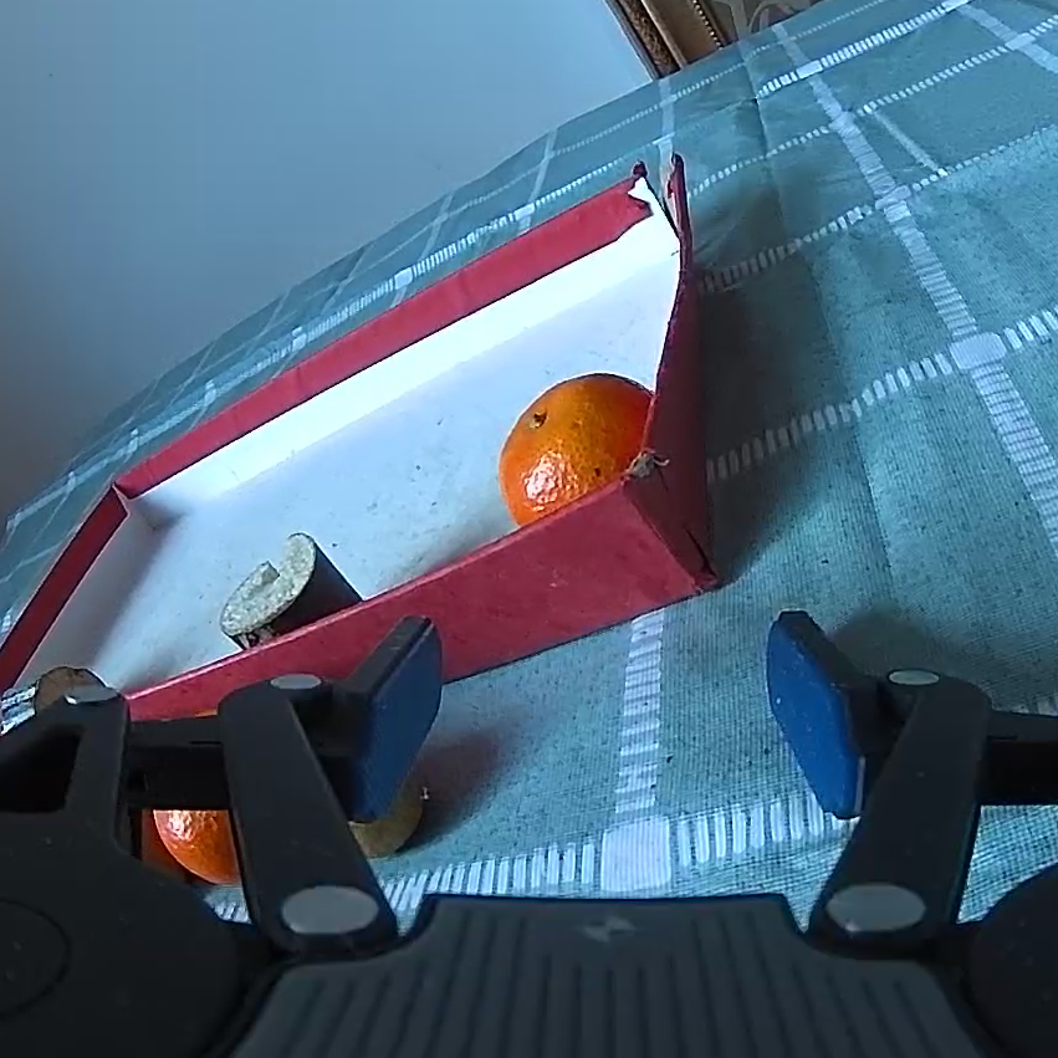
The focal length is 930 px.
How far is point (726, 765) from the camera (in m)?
0.153
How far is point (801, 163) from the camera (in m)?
0.362
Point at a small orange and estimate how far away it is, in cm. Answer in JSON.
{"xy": [576, 441], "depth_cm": 20.2}
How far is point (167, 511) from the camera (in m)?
0.423
